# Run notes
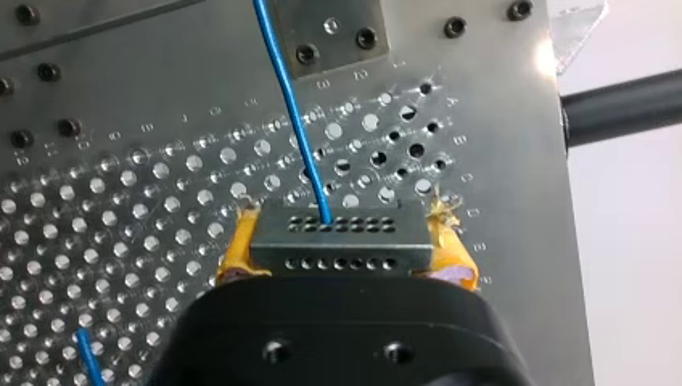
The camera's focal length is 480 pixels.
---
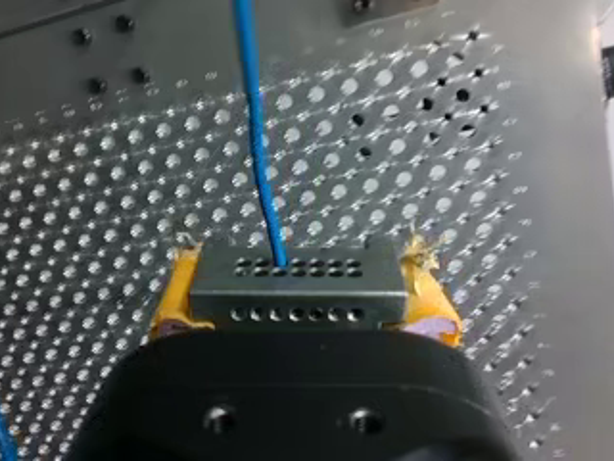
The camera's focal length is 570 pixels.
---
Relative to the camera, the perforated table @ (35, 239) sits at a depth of 40.2cm.
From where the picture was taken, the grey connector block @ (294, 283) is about 11.6cm away.
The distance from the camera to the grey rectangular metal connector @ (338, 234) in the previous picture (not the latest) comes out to 11.6cm.
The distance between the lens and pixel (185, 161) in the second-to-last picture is 26.9cm.
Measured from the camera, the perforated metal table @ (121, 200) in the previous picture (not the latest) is 28.0cm away.
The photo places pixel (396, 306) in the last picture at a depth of 11.5cm.
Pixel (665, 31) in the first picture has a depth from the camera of 26.4cm.
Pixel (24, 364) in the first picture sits 31.7cm from the camera.
